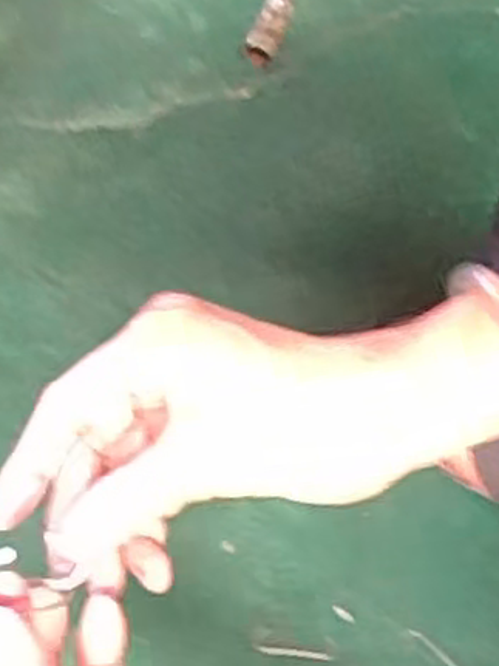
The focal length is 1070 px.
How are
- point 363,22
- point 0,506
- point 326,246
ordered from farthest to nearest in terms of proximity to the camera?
point 363,22 > point 326,246 > point 0,506

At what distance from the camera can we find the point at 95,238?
68.5cm

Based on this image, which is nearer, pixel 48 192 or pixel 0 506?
pixel 0 506

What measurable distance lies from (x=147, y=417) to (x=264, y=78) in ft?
1.460

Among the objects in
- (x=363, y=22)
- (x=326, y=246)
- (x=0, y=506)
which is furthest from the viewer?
(x=363, y=22)

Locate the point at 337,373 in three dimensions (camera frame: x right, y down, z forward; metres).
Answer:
(0.026, 0.012, 0.316)

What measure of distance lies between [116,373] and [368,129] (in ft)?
1.489

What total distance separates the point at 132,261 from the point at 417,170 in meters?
0.202

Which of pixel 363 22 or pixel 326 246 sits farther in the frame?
pixel 363 22

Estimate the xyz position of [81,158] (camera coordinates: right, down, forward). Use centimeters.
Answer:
(-11.4, -11.8, 71.6)

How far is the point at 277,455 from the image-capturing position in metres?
0.318

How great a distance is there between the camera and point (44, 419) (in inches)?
13.02

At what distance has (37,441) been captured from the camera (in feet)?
1.084

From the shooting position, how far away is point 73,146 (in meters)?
0.720

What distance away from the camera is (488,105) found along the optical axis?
74.7 cm

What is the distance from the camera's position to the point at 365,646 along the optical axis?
0.580 meters

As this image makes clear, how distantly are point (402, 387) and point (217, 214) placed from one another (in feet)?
1.283

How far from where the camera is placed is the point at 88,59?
75.1 cm

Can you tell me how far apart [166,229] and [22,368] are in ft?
0.421

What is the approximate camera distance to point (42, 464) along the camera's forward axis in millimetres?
331

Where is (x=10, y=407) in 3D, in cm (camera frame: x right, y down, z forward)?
(-14.5, 4.5, 64.4)

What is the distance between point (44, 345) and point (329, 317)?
18.0 centimetres
